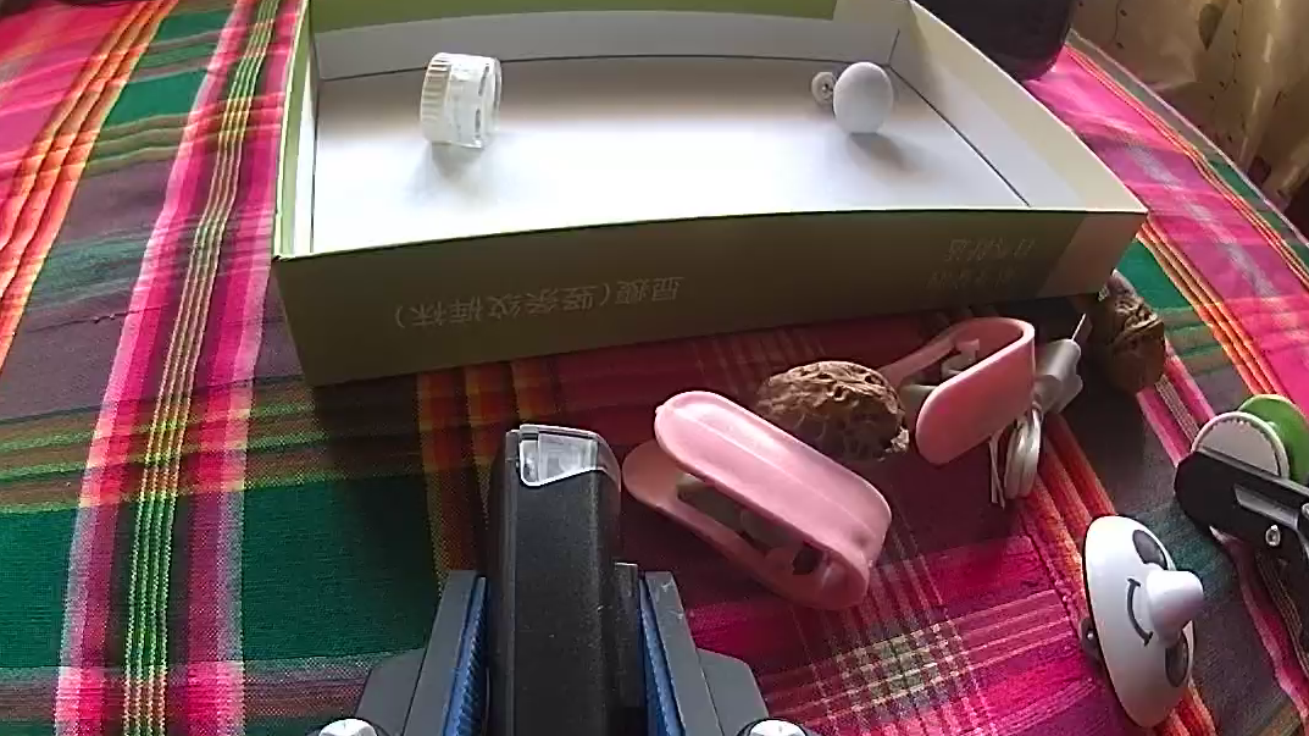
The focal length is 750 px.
- What sign is the woven plaid cloth @ <26, 519>'s horizontal offset from centre if rightward counts as positive, positive or negative?
- negative
- Of two statements, 'the woven plaid cloth @ <26, 519> is left of the centre' and 'the woven plaid cloth @ <26, 519> is right of the centre', which is true, the first or the second?
- the first
